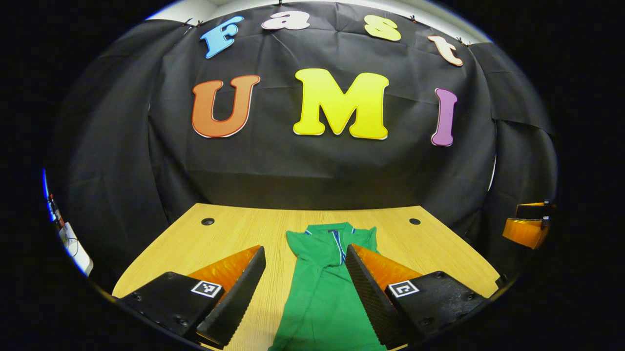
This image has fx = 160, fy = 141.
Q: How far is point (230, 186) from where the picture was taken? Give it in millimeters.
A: About 539 millimeters.
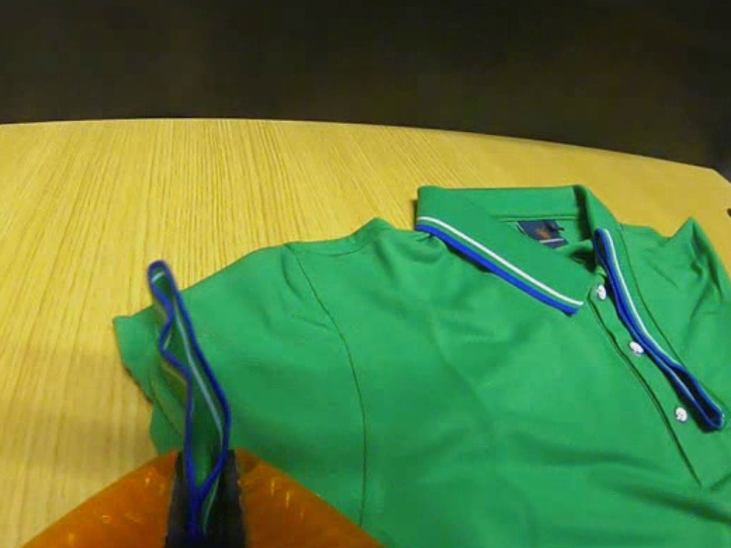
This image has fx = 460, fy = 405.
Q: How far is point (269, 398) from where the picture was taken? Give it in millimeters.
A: About 164 millimeters.
